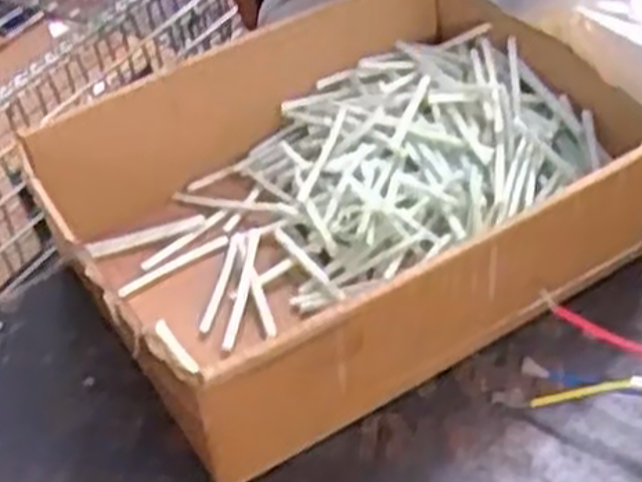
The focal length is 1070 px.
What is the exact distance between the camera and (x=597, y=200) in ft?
1.90

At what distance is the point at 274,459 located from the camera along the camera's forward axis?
22.23 inches

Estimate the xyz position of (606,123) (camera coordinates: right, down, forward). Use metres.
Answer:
(0.175, -0.072, 0.647)

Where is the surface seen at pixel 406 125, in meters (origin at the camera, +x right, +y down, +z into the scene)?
(0.055, -0.075, 0.689)

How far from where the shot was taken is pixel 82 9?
184.4cm

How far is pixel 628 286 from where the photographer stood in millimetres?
641

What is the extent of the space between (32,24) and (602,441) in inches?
58.69

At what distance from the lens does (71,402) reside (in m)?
0.61

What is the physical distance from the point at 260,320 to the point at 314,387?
95 mm

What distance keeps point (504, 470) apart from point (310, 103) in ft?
0.96

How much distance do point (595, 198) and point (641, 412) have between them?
0.12 m

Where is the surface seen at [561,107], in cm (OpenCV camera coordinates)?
(15.1, -8.4, 66.6)

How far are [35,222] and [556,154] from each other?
0.81 m

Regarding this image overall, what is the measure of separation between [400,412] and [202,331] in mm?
130

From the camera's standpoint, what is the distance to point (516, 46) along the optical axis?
699 mm

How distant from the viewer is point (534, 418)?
1.882 ft

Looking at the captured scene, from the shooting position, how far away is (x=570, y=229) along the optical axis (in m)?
0.58

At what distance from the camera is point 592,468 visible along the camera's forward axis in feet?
1.81
